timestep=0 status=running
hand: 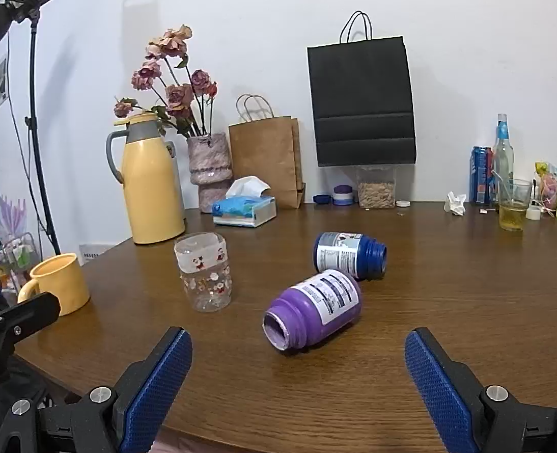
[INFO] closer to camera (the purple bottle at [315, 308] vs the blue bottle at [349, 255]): The purple bottle.
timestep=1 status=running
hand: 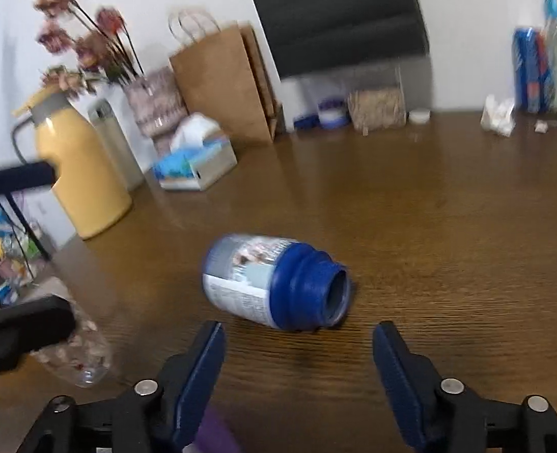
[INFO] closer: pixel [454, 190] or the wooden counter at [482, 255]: The wooden counter at [482, 255].
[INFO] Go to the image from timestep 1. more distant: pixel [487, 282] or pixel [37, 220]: Pixel [37, 220].
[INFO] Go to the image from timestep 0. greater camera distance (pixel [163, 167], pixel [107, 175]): Pixel [107, 175].
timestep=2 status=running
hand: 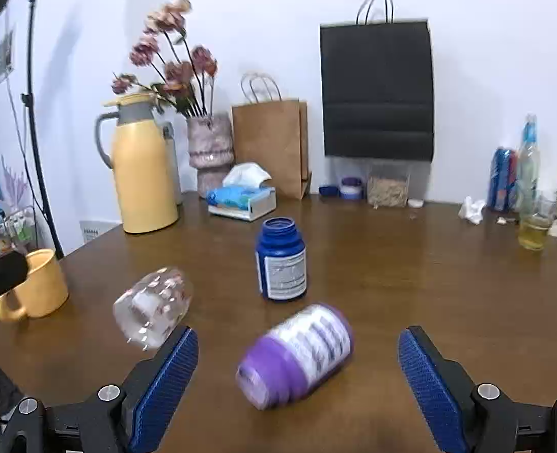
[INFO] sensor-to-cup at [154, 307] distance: 0.308 m.
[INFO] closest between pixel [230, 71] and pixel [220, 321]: Pixel [220, 321].
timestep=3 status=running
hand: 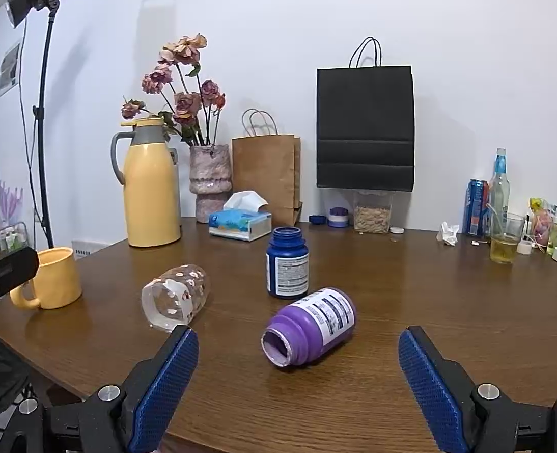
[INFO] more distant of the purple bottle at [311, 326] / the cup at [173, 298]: The cup.
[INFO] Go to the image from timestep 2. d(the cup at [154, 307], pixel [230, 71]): 0.745 m.
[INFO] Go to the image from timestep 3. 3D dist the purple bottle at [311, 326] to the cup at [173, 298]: 0.169 m.
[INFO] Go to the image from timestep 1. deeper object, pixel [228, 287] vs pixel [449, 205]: Pixel [449, 205].
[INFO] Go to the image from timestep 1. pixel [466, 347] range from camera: 0.161 m.
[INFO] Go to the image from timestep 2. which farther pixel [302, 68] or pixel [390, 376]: Pixel [302, 68].
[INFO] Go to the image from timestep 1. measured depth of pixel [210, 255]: 0.232 m.
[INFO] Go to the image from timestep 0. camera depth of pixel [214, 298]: 0.387 m.
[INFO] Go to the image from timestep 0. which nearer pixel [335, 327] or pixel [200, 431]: Pixel [200, 431].
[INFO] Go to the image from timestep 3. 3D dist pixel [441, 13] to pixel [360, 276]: 0.813 m.
